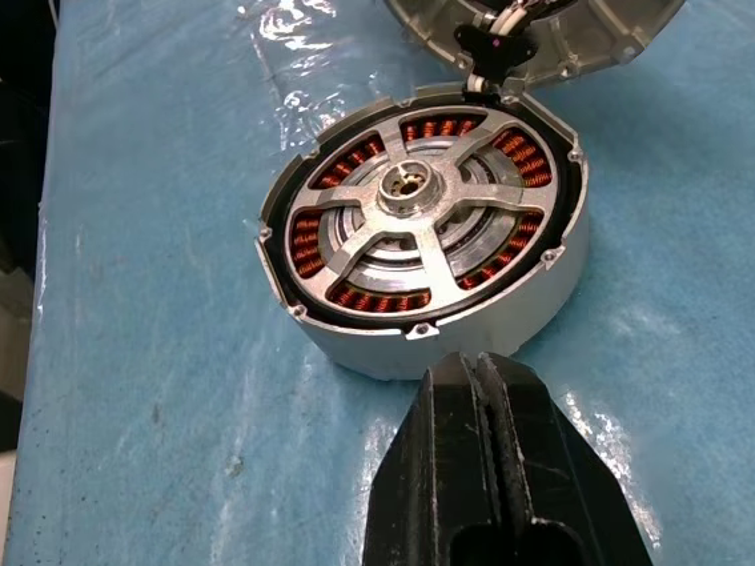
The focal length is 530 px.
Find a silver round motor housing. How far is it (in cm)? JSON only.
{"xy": [422, 239], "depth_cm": 13.9}
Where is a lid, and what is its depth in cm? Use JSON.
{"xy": [579, 36], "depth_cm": 14.9}
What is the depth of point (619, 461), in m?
0.127
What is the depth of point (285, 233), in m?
0.151
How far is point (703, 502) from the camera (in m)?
0.118
